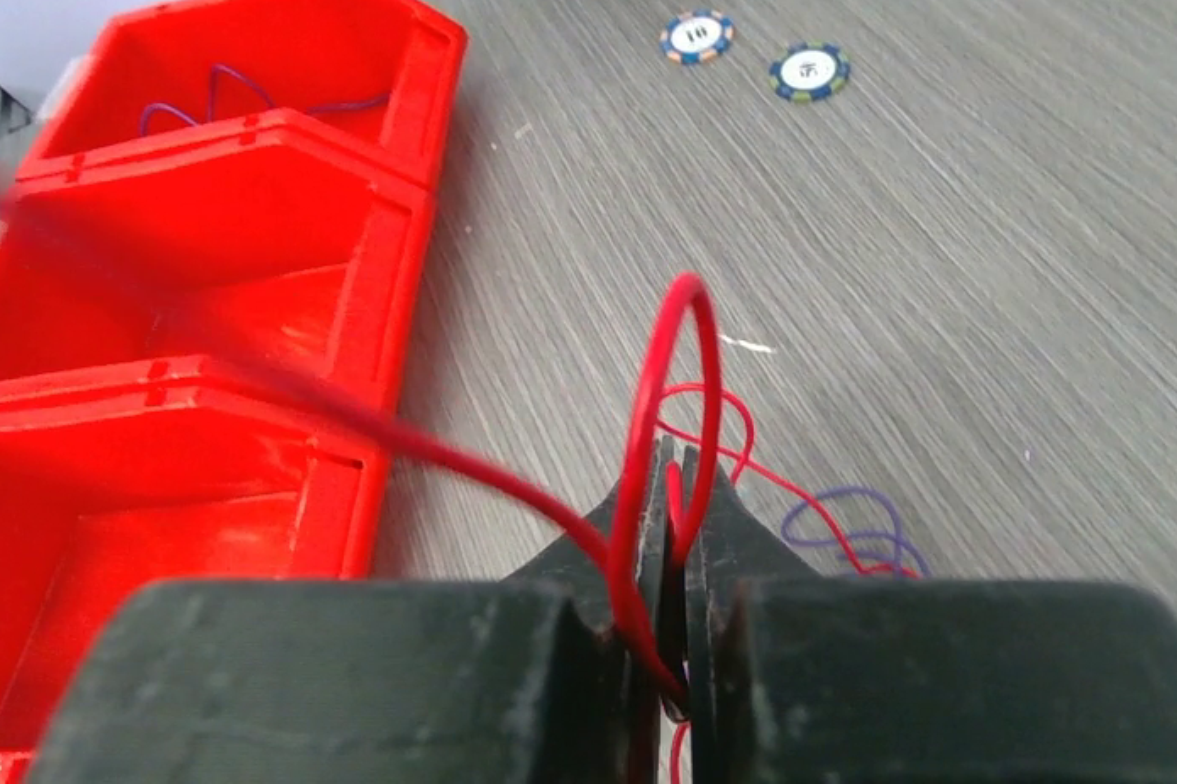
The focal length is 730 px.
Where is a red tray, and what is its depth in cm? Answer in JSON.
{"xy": [324, 34], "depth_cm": 39.1}
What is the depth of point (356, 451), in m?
0.271
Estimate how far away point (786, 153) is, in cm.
34.5
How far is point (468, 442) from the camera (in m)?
0.307
